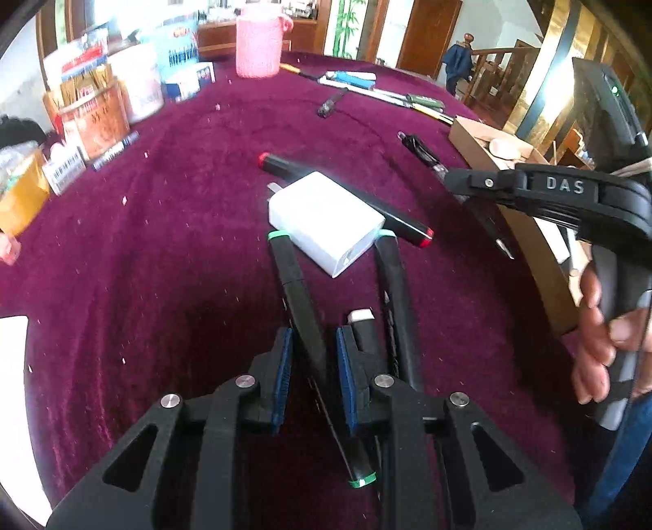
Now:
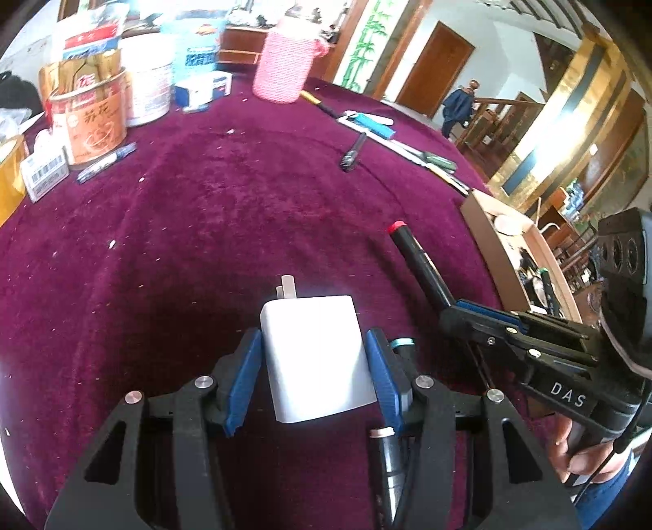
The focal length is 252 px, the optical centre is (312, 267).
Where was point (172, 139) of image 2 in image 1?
[168, 123]
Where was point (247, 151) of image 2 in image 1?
[231, 117]
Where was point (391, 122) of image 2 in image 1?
[374, 76]
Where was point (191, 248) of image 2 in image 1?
[186, 189]
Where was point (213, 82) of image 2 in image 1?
[197, 73]
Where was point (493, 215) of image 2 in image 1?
[486, 141]
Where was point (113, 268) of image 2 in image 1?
[126, 215]
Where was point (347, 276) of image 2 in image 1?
hidden
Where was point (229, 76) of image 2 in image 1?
[210, 64]
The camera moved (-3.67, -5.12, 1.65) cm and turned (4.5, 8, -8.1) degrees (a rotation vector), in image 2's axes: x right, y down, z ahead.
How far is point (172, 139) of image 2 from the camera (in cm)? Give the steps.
Match in image 1: (168, 123)
Lens distortion: too large to triangulate
Estimated depth ≈ 20.3 cm
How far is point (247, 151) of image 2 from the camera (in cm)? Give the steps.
Match in image 1: (231, 117)
Lens distortion: too large to triangulate
Estimated depth ≈ 22.4 cm
